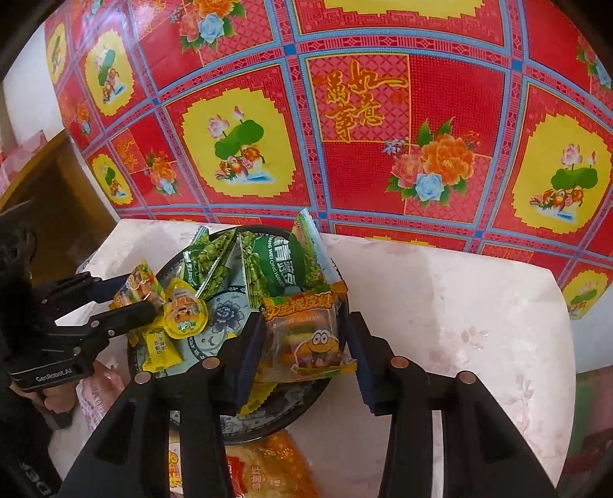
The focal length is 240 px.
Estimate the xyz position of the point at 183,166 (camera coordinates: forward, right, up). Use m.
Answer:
(0.219, -0.135, 0.099)

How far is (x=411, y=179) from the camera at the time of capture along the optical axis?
6.20 inches

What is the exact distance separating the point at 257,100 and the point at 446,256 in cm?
18.8

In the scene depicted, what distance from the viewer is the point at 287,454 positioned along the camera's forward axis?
0.093 m

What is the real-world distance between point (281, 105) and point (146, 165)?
8.19 inches

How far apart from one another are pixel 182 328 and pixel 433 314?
0.559 ft

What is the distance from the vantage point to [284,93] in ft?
0.448

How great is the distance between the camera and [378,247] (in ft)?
0.606

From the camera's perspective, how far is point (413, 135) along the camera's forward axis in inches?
5.16

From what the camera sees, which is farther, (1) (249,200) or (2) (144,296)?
(1) (249,200)

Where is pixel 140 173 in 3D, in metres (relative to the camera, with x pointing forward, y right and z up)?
(0.250, -0.230, 0.114)

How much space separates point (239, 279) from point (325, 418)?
12.1 centimetres

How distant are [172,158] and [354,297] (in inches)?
9.25

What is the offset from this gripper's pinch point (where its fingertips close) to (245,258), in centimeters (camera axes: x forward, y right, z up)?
(2.7, -4.3, 3.6)

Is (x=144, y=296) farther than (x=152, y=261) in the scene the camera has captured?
No

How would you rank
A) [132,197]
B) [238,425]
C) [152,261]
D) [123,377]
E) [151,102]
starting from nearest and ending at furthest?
[238,425] < [123,377] < [151,102] < [152,261] < [132,197]

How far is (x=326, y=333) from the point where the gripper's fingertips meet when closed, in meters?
0.024

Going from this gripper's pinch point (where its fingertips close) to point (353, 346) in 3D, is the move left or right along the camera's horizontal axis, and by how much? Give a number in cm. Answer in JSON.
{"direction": "right", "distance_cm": 1.9}

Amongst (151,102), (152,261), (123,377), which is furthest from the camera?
(152,261)

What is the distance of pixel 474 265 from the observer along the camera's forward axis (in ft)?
0.496

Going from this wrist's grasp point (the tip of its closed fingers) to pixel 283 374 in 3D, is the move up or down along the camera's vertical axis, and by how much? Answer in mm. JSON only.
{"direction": "down", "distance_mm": 20}

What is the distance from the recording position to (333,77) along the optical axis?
11.8 centimetres

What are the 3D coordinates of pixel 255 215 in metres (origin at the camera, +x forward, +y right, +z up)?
(0.245, -0.055, 0.044)

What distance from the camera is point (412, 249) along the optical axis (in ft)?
0.579

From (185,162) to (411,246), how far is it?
0.238 m

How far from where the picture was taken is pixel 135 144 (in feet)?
0.686
